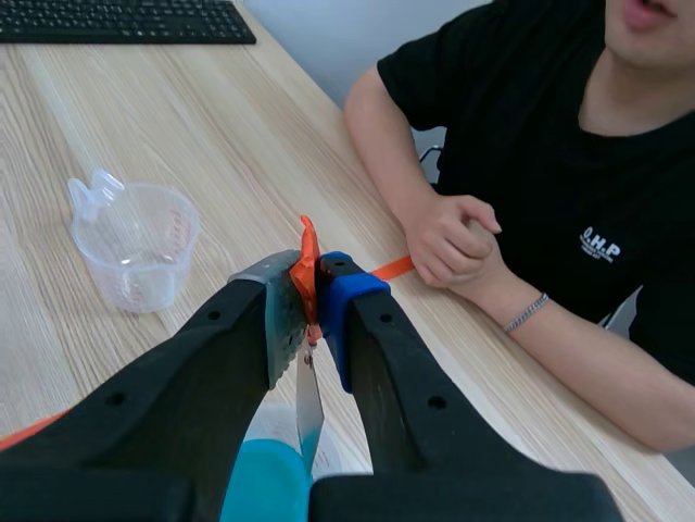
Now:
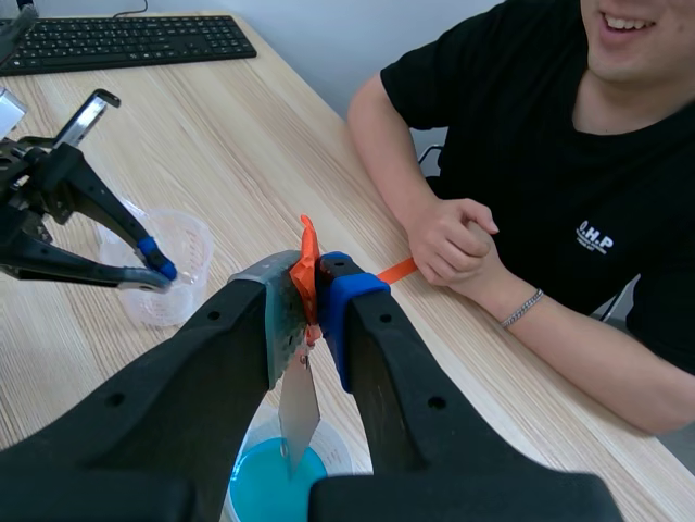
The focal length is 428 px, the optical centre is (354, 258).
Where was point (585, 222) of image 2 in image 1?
[590, 229]
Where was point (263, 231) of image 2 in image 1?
[254, 218]
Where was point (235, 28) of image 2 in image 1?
[234, 14]
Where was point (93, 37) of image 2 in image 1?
[84, 10]
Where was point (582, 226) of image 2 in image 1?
[587, 233]
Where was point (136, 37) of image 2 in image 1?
[130, 14]
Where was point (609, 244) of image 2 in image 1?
[616, 252]
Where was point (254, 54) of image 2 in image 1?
[254, 41]
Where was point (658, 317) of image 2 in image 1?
[668, 326]
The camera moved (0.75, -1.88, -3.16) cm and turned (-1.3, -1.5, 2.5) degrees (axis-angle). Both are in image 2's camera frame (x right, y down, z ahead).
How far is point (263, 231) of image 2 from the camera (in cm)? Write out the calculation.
Match in image 1: (254, 218)
Lens distortion: small
Corrected for the turn = (254, 218) rotated by (1.3, 1.5, -2.5) degrees = (264, 213)
Disparity in y = 213 - 231 = -18 px
Pixels from centre = 213 - 258 = -45 px
Depth = (focal length * move down - pixels from centre * move ahead) / disparity = (428 * (-1.88) - (-45) * (-3.16)) / (-18) = (-804.64 - 142.2) / (-18) = -946.84 / (-18) = 52.6 cm
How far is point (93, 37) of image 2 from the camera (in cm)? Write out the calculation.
Match in image 1: (84, 10)
Lens distortion: small
Corrected for the turn = (84, 10) rotated by (1.3, 1.5, -2.5) degrees = (85, 13)
Disparity in y = 13 - 37 = -24 px
Pixels from centre = 13 - 258 = -245 px
Depth = (focal length * move down - pixels from centre * move ahead) / disparity = (428 * (-1.88) - (-245) * (-3.16)) / (-24) = (-804.64 - 774.2) / (-24) = -1578.84 / (-24) = 65.8 cm
